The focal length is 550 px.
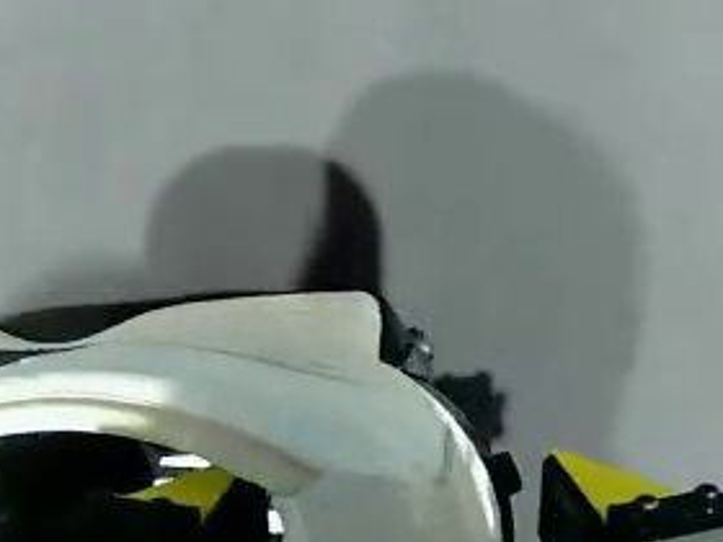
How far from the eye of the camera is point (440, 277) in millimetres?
166

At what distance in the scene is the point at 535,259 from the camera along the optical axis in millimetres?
167

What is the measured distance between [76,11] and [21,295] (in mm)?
98

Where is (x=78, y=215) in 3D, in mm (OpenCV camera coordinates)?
(-91, -17, 160)

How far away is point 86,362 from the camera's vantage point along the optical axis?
0.085 m

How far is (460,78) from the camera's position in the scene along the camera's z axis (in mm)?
164

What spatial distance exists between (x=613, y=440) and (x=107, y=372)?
16.3 centimetres

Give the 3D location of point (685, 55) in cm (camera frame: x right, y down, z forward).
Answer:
(11.9, -8.1, 16.7)

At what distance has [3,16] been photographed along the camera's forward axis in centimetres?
15.4

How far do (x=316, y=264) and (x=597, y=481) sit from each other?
4.06 inches

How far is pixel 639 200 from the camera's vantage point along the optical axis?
0.552ft

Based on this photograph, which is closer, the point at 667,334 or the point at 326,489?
the point at 326,489

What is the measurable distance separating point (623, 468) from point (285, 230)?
0.144m

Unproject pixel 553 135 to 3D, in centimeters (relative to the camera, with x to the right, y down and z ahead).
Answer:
(6.2, -4.4, 16.6)

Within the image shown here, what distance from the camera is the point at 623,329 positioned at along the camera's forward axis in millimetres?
170

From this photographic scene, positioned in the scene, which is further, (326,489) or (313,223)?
(313,223)

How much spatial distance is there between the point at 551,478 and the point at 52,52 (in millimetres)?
194

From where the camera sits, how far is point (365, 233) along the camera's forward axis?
0.165 meters

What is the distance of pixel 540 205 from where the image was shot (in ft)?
0.546

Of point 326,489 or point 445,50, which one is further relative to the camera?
point 445,50

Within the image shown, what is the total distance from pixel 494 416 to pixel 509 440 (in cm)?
1.0
